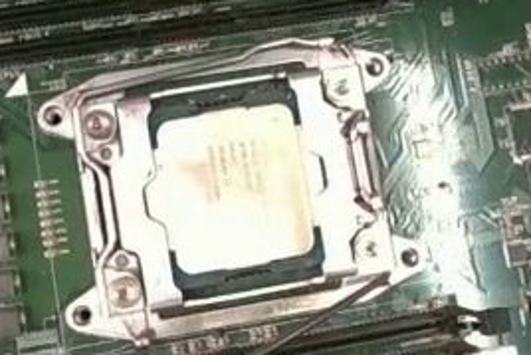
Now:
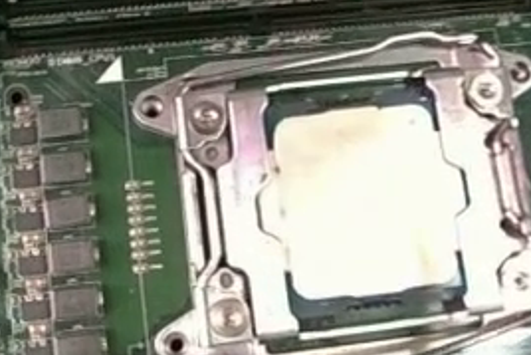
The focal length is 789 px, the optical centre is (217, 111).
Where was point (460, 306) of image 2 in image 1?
[319, 272]
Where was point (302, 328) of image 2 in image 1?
[186, 297]
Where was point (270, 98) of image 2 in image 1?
[154, 103]
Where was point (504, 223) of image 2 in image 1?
[357, 200]
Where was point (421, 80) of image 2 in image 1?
[285, 80]
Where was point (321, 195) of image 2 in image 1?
[200, 185]
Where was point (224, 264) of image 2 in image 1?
[119, 247]
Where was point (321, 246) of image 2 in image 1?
[201, 228]
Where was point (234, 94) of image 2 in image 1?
[123, 102]
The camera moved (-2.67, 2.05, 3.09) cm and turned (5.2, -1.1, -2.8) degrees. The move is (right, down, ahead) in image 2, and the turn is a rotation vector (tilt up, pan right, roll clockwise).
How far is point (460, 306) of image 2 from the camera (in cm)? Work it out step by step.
Same point in image 1: (319, 272)
Lens distortion: small
Without the rotation = (319, 272) rotated by (-5.2, 1.1, 2.8) degrees = (327, 354)
Parallax in x = 327 - 460 = -133 px
Pixels from centre = 327 - 217 = 110 px
Depth = (focal length * move right - pixels from centre * move ahead) / parallax = (789 * (-2.67) - 110 * 3.09) / (-133) = (-2106.63 - 339.9) / (-133) = -2446.53 / (-133) = 18.4 cm
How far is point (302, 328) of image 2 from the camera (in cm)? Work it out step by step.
Same point in image 1: (186, 297)
Lens distortion: small
Without the rotation = (186, 297) rotated by (-5.2, 1.1, 2.8) degrees = (190, 373)
Parallax in x = 190 - 302 = -112 px
Pixels from centre = 190 - 217 = -27 px
Depth = (focal length * move right - pixels from centre * move ahead) / parallax = (789 * (-2.67) - (-27) * 3.09) / (-112) = (-2106.63 - (-83.43)) / (-112) = -2023.2 / (-112) = 18.1 cm
